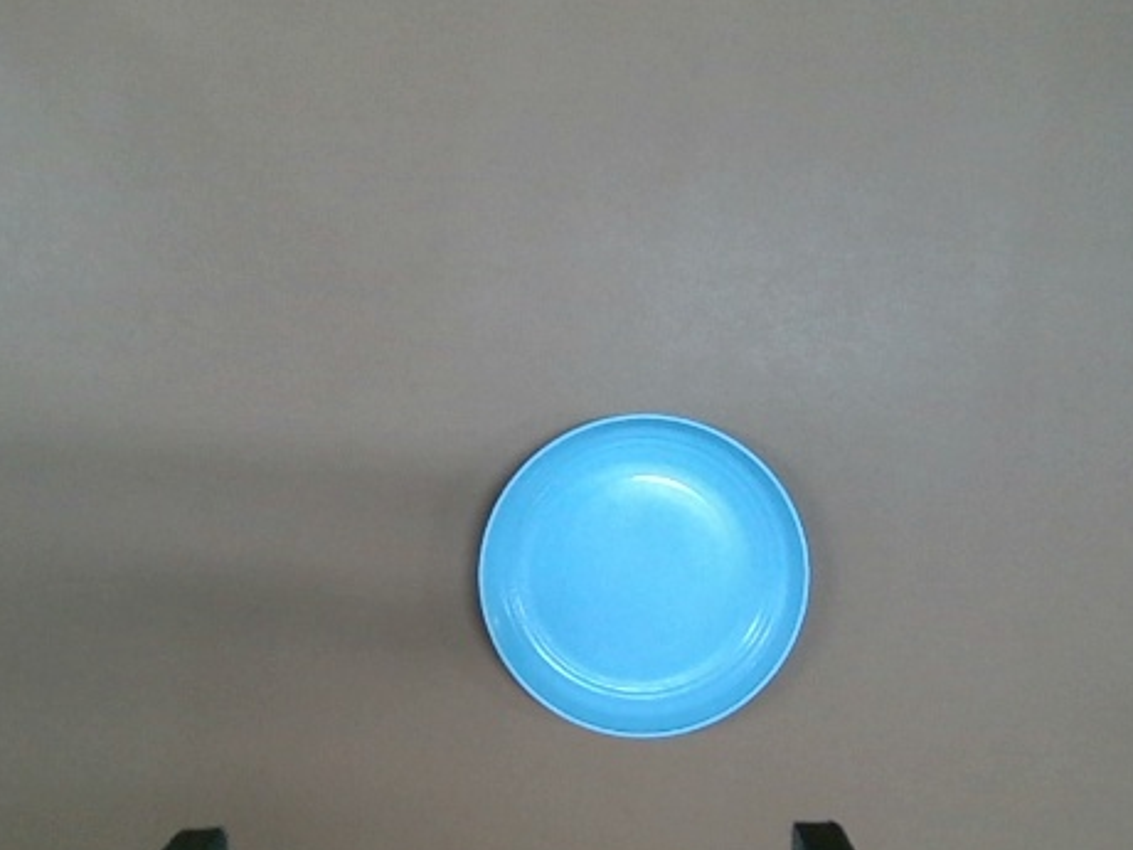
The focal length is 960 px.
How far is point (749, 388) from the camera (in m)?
0.578
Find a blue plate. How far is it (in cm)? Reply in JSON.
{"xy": [646, 575], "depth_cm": 58.9}
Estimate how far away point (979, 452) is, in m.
0.581
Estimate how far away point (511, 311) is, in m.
0.575
